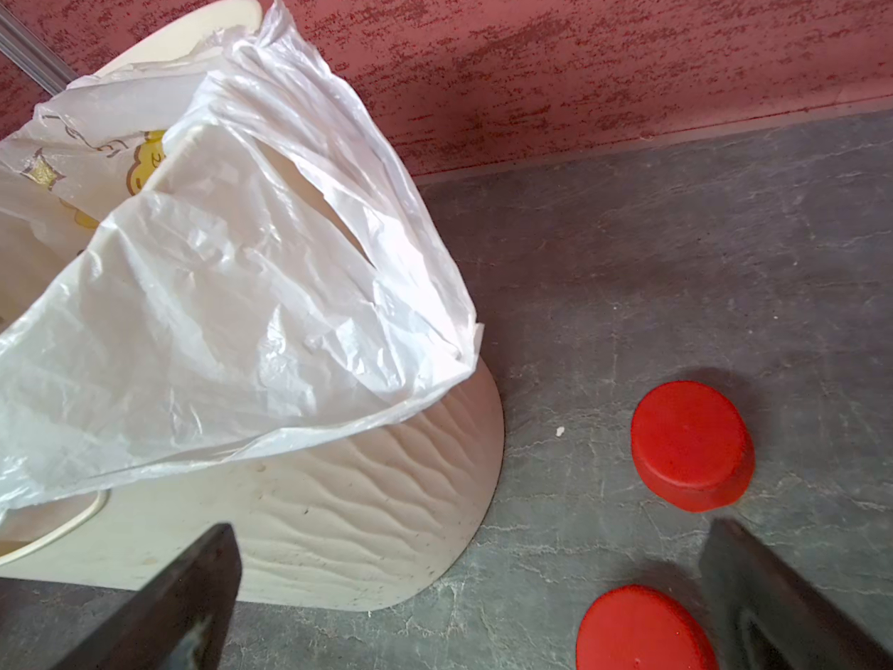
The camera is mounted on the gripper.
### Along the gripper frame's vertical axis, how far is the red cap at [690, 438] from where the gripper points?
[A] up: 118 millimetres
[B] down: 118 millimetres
[B]

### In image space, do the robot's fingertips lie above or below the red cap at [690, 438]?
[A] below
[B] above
[A]

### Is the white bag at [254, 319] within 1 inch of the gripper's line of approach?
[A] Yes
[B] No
[B]

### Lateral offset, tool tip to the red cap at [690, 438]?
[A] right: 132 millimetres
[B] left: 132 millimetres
[A]

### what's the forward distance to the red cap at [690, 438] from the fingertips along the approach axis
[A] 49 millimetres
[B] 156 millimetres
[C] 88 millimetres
[B]

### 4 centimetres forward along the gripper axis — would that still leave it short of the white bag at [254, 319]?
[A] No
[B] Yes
[B]

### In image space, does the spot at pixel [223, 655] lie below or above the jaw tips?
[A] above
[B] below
[B]

